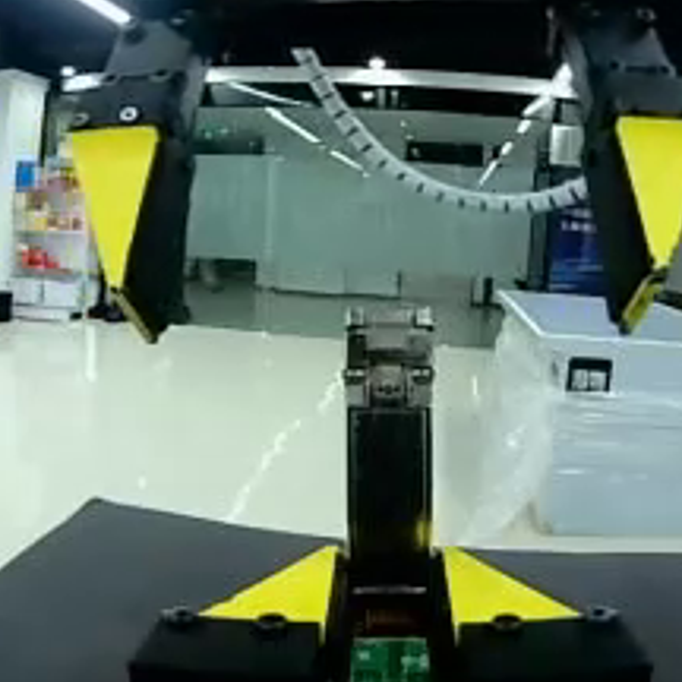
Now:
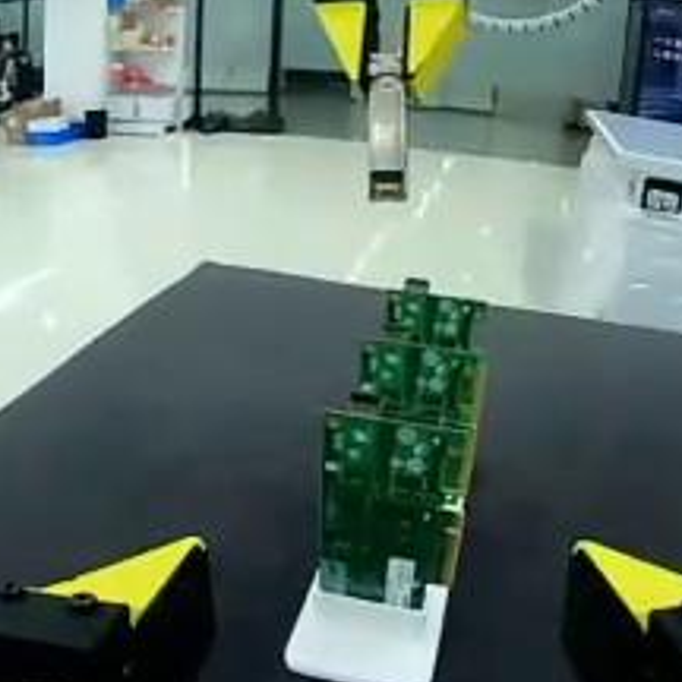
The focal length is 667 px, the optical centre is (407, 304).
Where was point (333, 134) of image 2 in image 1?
[237, 324]
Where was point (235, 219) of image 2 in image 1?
[140, 412]
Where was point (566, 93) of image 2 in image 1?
[472, 272]
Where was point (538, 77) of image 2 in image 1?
[442, 257]
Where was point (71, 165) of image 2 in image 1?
out of view
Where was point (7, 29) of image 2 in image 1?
out of view
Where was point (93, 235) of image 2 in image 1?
out of view
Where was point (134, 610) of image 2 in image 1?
on the gripper
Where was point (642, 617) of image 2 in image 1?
on the gripper
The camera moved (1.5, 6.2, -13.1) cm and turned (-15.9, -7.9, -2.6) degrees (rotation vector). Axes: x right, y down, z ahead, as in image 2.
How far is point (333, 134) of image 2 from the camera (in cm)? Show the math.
In image 1: (237, 324)
Lens distortion: small
With the camera's turn undone = (237, 324) rotated by (15.9, 7.9, 2.6) degrees = (332, 131)
Shift in y = 131 - 134 = -3 px, too small to triangulate
Estimated depth ~ 565.2 cm
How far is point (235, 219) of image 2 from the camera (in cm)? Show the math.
In image 1: (140, 412)
Lens distortion: too large to triangulate
Estimated depth ~ 368.0 cm
